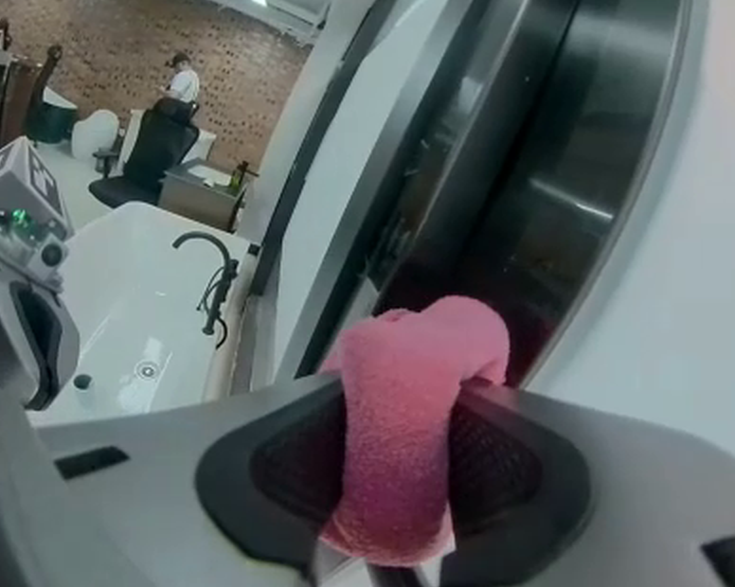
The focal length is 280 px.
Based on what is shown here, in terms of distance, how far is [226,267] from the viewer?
3.133ft

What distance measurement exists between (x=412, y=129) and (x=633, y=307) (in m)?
0.156

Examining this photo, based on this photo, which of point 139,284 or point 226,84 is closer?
point 139,284

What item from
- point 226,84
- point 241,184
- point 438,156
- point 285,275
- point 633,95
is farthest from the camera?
point 226,84

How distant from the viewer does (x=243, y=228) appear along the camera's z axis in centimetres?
280.2

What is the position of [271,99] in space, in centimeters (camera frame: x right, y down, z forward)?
(-138.8, -258.9, 331.7)

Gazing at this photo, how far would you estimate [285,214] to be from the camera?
5.951ft

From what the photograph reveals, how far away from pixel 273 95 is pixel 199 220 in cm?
273.6

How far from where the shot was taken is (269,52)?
297.8cm

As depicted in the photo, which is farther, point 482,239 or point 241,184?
point 241,184

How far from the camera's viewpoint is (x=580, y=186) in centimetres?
10.1

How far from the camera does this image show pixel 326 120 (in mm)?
1561

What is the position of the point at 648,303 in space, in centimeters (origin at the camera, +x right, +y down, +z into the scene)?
(10.6, 1.0, 8.2)

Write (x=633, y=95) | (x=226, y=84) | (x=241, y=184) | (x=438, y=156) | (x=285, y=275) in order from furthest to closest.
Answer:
(x=226, y=84), (x=241, y=184), (x=285, y=275), (x=438, y=156), (x=633, y=95)

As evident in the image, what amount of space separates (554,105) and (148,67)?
200.56 inches

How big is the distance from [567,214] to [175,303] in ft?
6.111

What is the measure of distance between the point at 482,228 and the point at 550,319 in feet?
0.215

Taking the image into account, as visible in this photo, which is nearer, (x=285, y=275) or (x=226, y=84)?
(x=285, y=275)

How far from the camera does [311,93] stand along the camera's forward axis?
88.05 inches

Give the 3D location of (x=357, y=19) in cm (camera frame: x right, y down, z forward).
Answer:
(-16.1, -246.7, 191.0)

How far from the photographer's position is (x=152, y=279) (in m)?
1.521

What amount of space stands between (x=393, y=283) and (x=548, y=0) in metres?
0.193

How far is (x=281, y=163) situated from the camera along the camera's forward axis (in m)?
2.518
